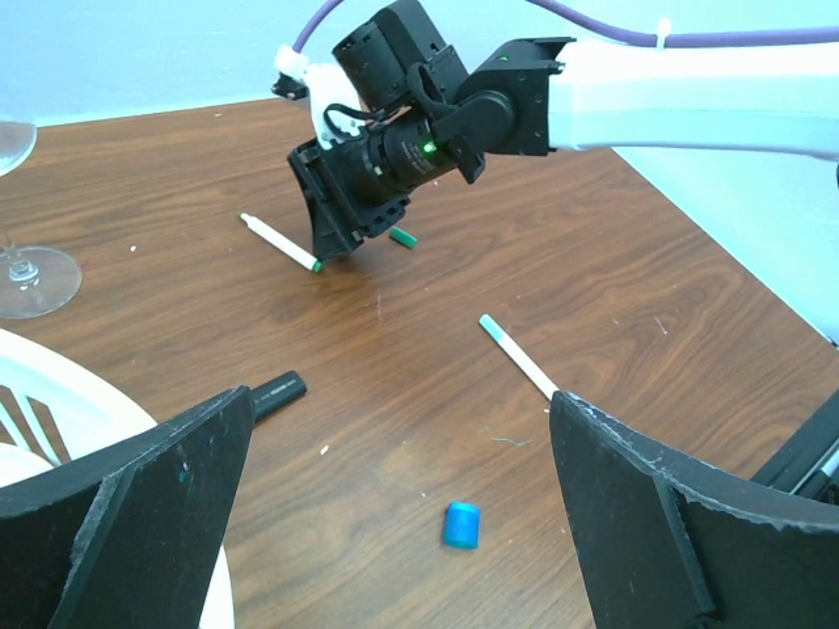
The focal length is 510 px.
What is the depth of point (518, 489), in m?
0.436
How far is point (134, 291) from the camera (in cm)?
45.8
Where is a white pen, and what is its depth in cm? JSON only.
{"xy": [295, 252], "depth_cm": 52.6}
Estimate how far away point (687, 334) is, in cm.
60.6
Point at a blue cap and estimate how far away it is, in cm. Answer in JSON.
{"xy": [462, 533], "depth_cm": 38.9}
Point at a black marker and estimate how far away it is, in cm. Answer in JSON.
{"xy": [283, 389], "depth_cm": 42.3}
